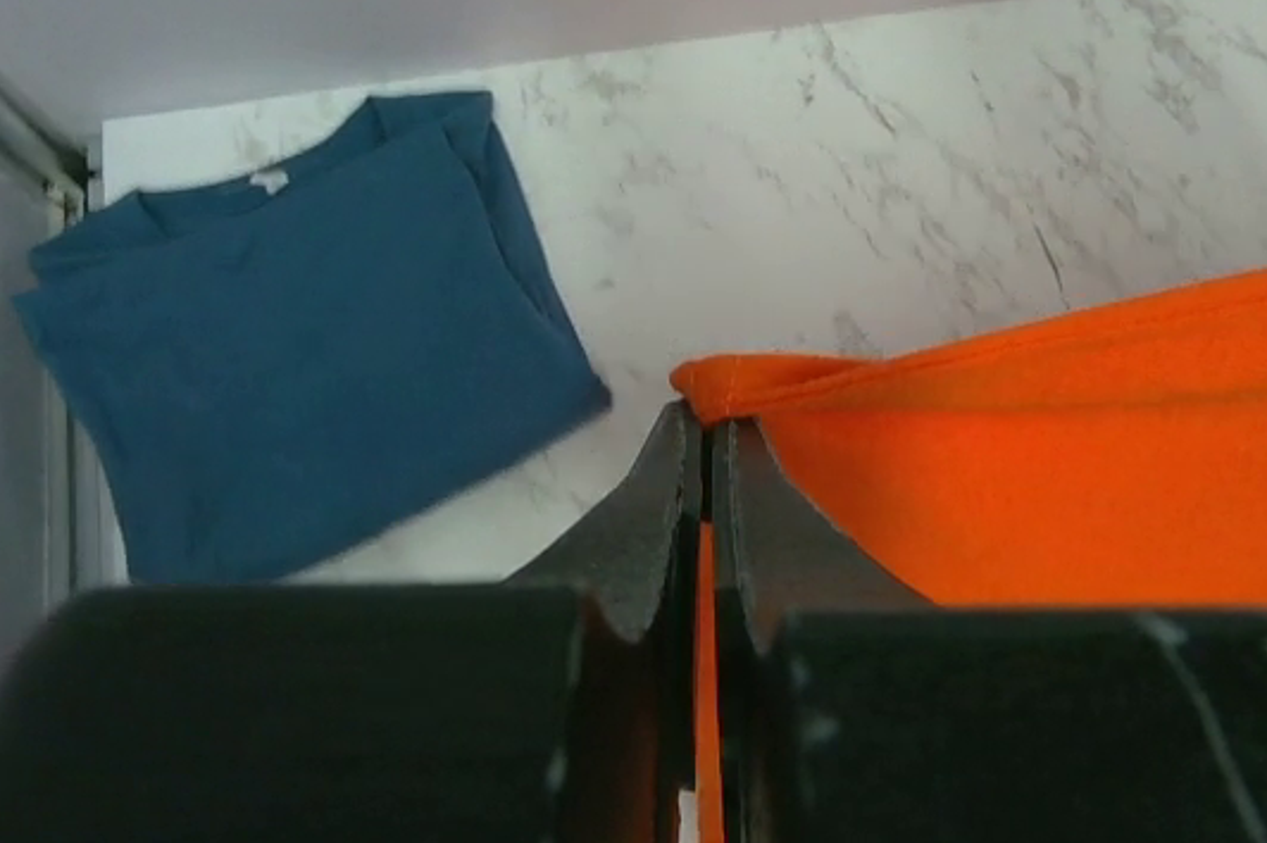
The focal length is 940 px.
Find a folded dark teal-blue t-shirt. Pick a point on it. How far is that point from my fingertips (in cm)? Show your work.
Where the fingertips would meet: pixel (708, 418), depth ~ 14.9 cm
Folded dark teal-blue t-shirt: pixel (301, 346), depth ~ 51.9 cm
Forward = object depth - fingertip depth = 51.9 - 14.9 = 37.0 cm
Right of the fingertips ~ -23.1 cm
Down from the fingertips ~ 0.7 cm
Total distance = sqrt(forward**2 + right**2 + down**2) = sqrt(37.0**2 + (-23.1)**2 + 0.7**2) = 43.6 cm
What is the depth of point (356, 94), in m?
0.611
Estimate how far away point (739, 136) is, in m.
0.636
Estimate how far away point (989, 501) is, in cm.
16.8
